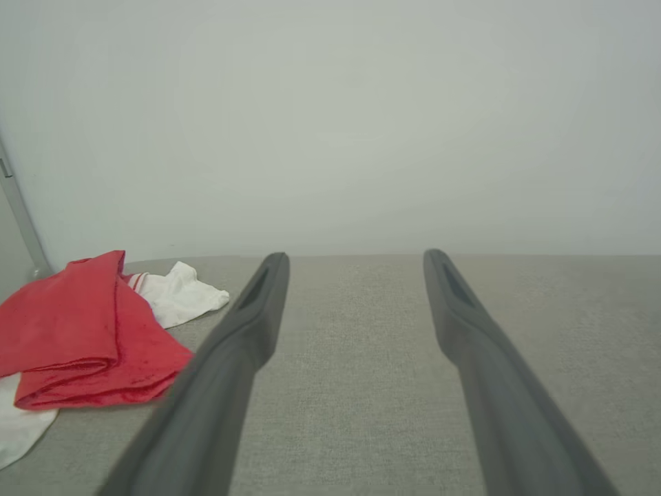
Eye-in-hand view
The camera depth at the surface at (391, 395) is 27 cm.
The distance separating the surface at (391, 395) and the surface at (402, 200) is roughly 45 cm.
The camera depth at the surface at (63, 100) is 62 cm.
